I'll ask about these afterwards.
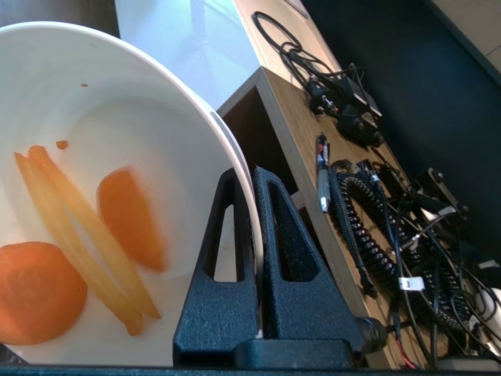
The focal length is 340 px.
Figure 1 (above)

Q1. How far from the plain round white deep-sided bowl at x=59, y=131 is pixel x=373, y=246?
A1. approx. 28.2cm

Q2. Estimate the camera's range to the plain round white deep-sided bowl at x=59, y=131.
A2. approx. 12.9cm

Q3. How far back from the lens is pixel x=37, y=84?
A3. approx. 10.9cm

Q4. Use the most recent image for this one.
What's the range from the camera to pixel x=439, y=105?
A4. approx. 68.8cm

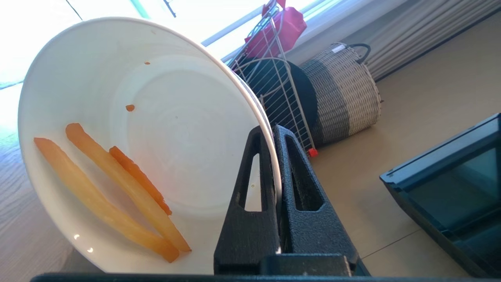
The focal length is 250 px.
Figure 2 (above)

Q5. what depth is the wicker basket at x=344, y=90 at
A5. approx. 101.1cm

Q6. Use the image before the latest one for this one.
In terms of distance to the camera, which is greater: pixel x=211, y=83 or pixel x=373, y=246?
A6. pixel x=211, y=83

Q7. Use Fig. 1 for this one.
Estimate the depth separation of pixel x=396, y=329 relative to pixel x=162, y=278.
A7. approx. 15.2cm

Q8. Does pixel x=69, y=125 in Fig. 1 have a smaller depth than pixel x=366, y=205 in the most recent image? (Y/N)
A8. Y

